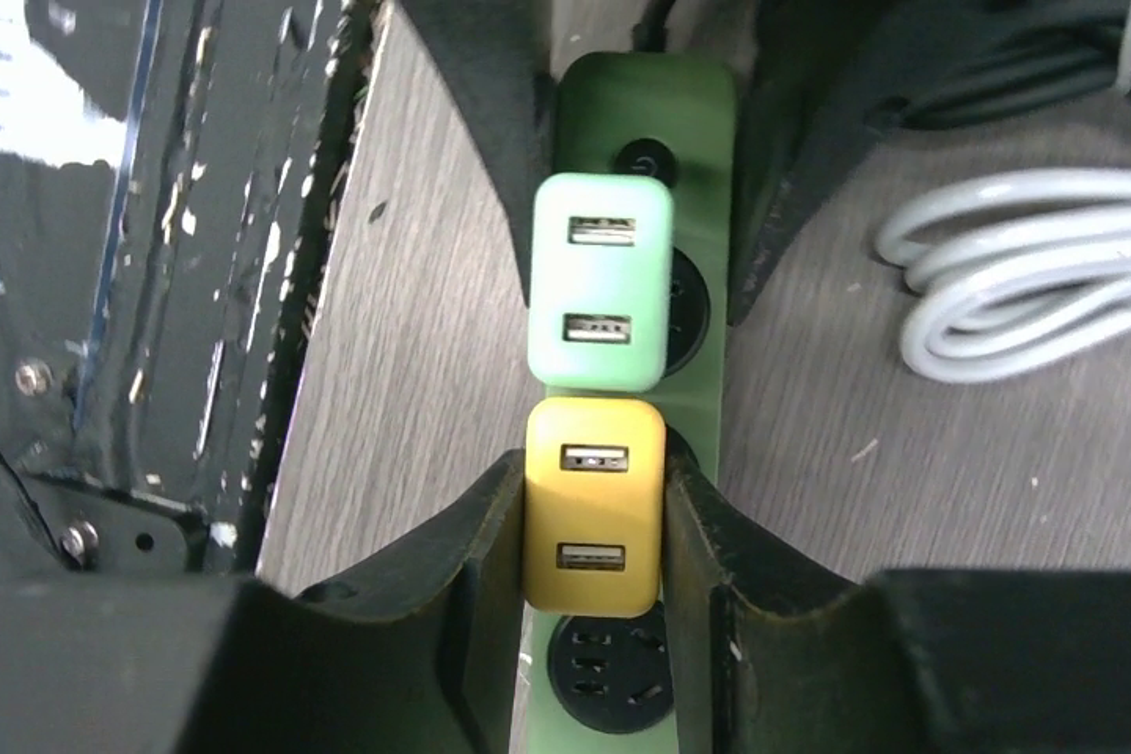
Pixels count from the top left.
Q1. How wide does the hand have to open to take the light-green USB plug @ 602,247? Measure in inches. Roughly is fine. Leave out the unit.
A1. 1

Q2. I need to know which is nearer the camera, the yellow USB plug @ 592,435 or the black power button.
A2. yellow USB plug

Q3. Please tell me the depth of the light-green USB plug @ 602,247 as seen from the camera. Measure in inches. Roughly is fine. Leave out the unit.
A3. 5

